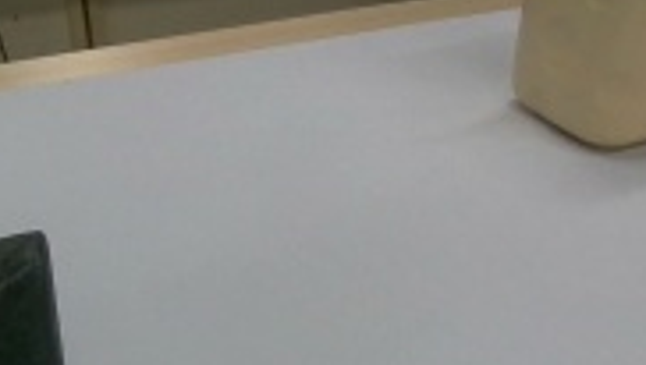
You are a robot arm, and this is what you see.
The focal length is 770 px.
How far into the scene is the point at (x=530, y=147), counting from the camera? Round it. Reply in plain English.
About 38 cm.
Checking: how far is the spot at (x=637, y=15) from my camera right now? Round it. Reply in plain English.
Looks like 34 cm.
how about the point at (x=534, y=93), is it farther than 60 cm from the camera
Answer yes or no.
no
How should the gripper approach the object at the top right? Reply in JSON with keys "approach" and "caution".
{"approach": "move the camera to see the whole object first, then close slowly around its sides", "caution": "its top is out of frame and its contents are unknown, so keep it upright and grip gently"}
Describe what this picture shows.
A blurry close view of a light grey tabletop with a pale wood-coloured edge, a beige round-cornered object partly in frame at the top right and a dark object cut off at the lower left.
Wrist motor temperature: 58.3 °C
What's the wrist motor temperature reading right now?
The wrist motor temperature is 58.3 °C.
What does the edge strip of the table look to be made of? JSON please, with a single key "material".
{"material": "wood or wood-look trim"}
